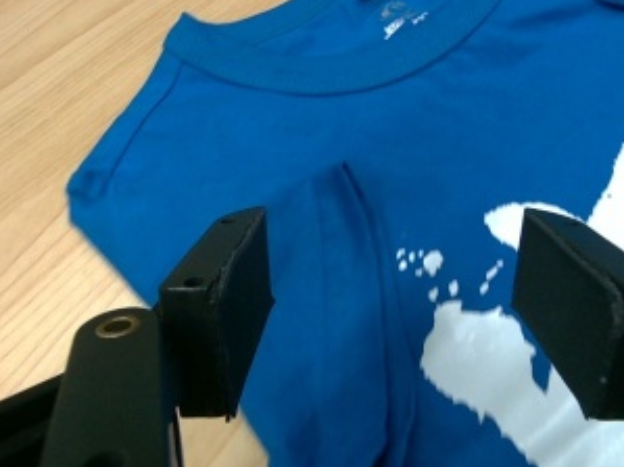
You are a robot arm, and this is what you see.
Depth estimate for the collar at (332,69), please. [centimeters]
=> 17.5
Depth to the spot at (243,103), please. [centimeters]
=> 17.8
Where along the depth axis is the spot at (414,447), counting from the camera, in centimeters?
=> 13.1
which is nearer, the small raised wrinkle at (357,234) or the spot at (207,380)
=> spot at (207,380)
how about the spot at (303,390), is it farther than 7 centimeters from the camera
Answer yes or no.
=> Yes.
How far into the scene is the spot at (140,46), counting from the camera, in centimeters?
=> 19.6
Estimate depth: the spot at (405,51). [centimeters]
=> 17.2
